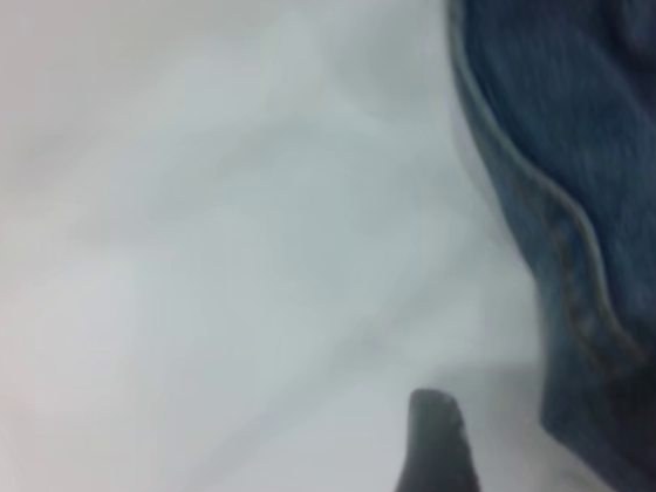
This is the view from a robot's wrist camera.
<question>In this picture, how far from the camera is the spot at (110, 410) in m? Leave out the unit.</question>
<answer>0.198</answer>
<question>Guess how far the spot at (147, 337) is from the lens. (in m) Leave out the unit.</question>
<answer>0.202</answer>
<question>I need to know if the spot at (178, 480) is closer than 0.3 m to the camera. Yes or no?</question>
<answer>yes</answer>
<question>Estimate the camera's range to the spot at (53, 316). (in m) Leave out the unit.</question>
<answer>0.208</answer>
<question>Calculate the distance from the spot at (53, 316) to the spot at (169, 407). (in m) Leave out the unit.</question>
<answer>0.045</answer>
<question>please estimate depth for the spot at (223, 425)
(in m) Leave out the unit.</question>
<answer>0.192</answer>
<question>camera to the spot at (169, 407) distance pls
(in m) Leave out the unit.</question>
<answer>0.195</answer>
